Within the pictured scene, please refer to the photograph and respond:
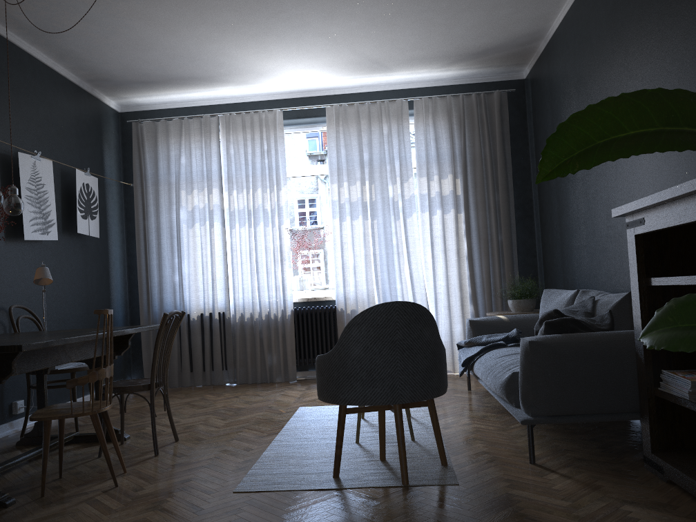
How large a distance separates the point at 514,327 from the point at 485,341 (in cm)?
50

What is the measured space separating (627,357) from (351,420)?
1.91 meters

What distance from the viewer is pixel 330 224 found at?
21.7 feet

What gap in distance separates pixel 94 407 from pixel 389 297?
357 cm

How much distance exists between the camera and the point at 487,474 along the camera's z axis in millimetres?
2766

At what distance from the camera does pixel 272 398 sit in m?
5.23

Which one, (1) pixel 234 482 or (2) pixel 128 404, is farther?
(2) pixel 128 404

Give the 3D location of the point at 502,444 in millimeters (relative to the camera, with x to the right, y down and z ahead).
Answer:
(827, 983, 3266)

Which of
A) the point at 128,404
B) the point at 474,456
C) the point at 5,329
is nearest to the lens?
the point at 474,456

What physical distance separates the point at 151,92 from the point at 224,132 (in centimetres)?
82

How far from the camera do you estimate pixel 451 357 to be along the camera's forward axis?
239 inches

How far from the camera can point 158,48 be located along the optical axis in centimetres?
516

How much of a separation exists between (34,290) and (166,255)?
1662 millimetres

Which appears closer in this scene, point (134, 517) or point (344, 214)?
point (134, 517)

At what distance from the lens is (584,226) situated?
4.70 m

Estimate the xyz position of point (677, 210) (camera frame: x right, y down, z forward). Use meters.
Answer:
(1.22, -0.19, 2.28)

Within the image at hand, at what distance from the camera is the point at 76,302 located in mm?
5440

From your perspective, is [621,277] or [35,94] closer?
[621,277]

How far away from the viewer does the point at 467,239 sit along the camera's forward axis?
607 cm

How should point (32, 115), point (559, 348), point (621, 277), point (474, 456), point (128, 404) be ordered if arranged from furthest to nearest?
point (128, 404)
point (32, 115)
point (621, 277)
point (474, 456)
point (559, 348)

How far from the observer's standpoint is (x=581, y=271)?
4.84 metres

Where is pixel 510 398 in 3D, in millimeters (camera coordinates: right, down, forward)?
(837, 706, 3143)

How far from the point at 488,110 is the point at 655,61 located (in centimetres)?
288
